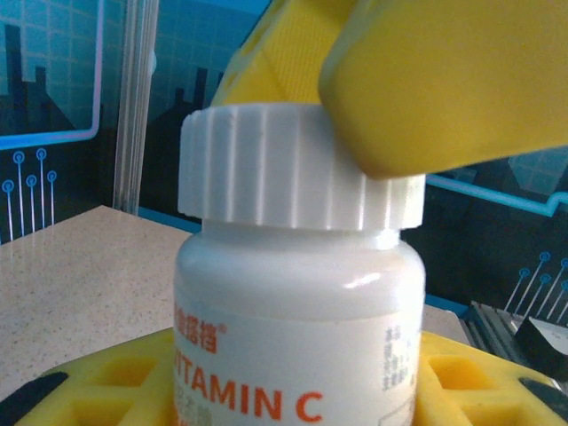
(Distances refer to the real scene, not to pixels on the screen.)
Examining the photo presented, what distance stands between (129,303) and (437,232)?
0.523 metres

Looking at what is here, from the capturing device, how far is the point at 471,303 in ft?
2.145

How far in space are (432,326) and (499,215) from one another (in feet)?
0.756

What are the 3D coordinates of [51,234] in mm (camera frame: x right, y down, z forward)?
(-375, 36, 551)

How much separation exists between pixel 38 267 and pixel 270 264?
1.771ft

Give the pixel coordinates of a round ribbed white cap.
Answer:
(284,164)

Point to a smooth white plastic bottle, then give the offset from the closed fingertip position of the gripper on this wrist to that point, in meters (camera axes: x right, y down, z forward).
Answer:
(293,302), offset (0.000, -0.023, -0.049)

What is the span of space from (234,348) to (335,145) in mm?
30

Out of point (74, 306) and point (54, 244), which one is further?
point (54, 244)

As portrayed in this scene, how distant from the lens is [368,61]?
0.123 feet

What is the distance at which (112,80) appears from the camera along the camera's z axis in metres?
0.617

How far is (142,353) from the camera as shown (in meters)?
0.071

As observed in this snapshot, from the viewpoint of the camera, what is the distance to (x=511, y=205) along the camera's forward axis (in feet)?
1.940

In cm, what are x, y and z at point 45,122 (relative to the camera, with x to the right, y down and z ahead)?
(-35.6, -13.5, 51.1)

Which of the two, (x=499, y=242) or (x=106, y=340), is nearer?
(x=106, y=340)

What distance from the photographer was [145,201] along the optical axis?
745mm

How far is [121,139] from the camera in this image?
0.675 metres

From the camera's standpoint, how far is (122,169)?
2.287 feet
